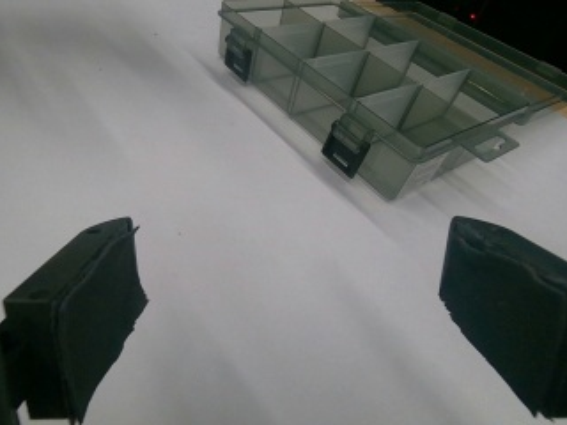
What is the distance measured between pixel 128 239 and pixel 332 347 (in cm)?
10.9

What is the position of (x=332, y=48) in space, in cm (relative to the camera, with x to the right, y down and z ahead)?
(3.7, -12.8, 30.3)

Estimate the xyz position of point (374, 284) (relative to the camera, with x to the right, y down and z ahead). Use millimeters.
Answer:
(44, 35, 192)

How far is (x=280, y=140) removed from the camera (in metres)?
0.256

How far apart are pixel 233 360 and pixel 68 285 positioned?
3.94 inches

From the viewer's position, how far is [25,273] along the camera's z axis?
0.502 ft

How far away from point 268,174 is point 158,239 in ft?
0.261

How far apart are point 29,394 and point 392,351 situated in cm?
14.3

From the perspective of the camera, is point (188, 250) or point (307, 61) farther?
point (307, 61)

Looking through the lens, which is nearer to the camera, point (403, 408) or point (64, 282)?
point (64, 282)

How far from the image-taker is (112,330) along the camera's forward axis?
3.06 inches

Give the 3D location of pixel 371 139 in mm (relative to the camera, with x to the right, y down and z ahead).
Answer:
(49, -41, 221)

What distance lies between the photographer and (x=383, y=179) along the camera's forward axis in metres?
0.232

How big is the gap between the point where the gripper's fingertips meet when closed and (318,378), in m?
0.073

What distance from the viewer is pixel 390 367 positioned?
16.4 cm

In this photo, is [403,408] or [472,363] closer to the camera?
[403,408]

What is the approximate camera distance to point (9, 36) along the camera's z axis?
273mm

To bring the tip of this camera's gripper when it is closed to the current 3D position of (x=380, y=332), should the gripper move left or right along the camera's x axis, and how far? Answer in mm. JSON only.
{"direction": "right", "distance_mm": 42}

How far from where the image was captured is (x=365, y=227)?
21.7 centimetres

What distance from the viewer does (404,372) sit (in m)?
0.164

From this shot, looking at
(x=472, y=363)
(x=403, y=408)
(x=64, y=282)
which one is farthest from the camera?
(x=472, y=363)

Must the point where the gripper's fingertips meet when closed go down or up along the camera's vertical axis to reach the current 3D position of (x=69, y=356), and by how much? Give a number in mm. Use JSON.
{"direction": "down", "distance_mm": 18}

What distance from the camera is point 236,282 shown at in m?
0.174

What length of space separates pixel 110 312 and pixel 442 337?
0.153 metres

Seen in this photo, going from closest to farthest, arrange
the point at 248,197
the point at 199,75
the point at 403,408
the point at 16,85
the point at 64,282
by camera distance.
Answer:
the point at 64,282 → the point at 403,408 → the point at 248,197 → the point at 16,85 → the point at 199,75

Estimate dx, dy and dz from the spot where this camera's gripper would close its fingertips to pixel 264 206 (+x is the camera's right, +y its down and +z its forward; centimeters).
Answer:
(-1.1, -1.0, 9.8)

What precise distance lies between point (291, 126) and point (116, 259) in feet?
0.678
